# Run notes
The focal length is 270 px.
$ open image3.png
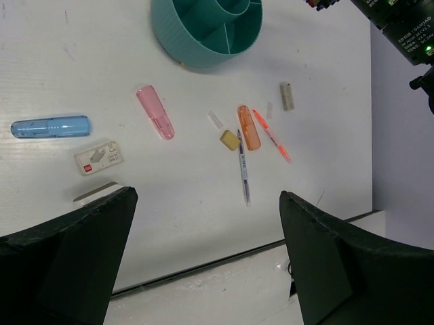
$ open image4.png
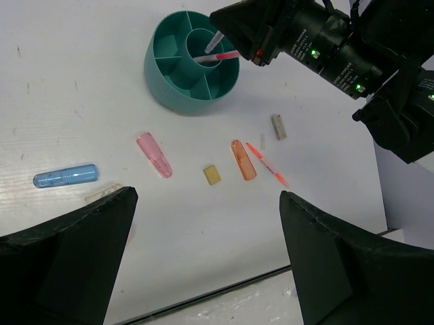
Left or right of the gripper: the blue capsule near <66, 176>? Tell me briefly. left
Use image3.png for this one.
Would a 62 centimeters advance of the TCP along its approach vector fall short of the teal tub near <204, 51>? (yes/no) No.
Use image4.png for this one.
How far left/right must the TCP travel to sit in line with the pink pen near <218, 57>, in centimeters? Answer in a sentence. It comes to 0.6 centimeters right.
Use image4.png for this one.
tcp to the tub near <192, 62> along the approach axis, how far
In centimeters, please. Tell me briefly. Roughly 28.4 centimeters.
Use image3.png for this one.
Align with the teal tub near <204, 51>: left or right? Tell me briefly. From what I can see, left.
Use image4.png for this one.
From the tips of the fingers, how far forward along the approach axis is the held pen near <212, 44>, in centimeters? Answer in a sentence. I'd say 30.8 centimeters.
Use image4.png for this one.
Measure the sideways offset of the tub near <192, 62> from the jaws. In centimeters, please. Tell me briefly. 3.3 centimeters left, approximately.
